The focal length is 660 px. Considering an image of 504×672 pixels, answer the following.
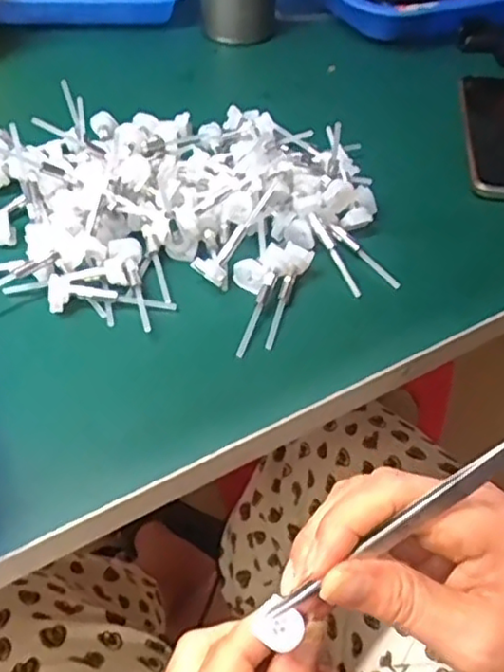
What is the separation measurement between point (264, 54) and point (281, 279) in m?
0.30

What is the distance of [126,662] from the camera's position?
0.47m

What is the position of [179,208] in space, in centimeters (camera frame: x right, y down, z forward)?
(-4.2, -7.5, 38.7)

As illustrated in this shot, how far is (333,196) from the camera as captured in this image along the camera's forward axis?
1.291ft

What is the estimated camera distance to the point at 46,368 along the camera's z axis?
1.093 feet

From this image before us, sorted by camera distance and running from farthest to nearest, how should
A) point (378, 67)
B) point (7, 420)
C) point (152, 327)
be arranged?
1. point (378, 67)
2. point (152, 327)
3. point (7, 420)

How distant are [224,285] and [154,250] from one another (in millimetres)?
44

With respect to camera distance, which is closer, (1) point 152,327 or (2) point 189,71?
(1) point 152,327

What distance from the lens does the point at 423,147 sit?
23.29 inches

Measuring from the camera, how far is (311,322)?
0.36 metres

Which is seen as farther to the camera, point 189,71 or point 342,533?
point 189,71

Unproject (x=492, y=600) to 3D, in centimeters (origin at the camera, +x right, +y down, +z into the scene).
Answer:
(8.6, 9.4, 23.9)

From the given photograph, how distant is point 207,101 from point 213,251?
20.7cm

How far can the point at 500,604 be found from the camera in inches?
9.31

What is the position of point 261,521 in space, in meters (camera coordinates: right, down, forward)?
(0.010, 0.187, 0.672)

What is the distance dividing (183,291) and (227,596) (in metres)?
0.47

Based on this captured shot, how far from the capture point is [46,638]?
474 mm

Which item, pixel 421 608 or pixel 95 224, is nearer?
pixel 421 608

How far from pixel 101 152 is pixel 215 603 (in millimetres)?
526

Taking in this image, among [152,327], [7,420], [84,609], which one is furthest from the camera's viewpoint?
[84,609]

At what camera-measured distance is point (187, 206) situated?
39.0 cm

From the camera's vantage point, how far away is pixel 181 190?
0.39 meters

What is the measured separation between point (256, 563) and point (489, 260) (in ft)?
1.24
